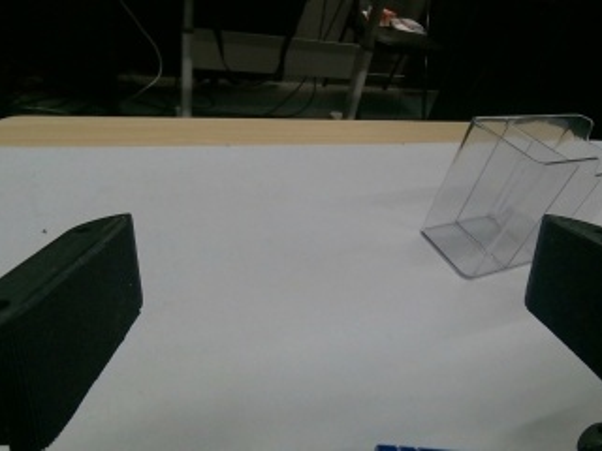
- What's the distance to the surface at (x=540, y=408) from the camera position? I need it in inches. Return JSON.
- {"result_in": 8.9}
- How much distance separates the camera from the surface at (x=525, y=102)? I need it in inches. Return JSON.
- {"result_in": 46.0}
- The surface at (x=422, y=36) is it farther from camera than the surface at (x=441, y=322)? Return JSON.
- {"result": true}
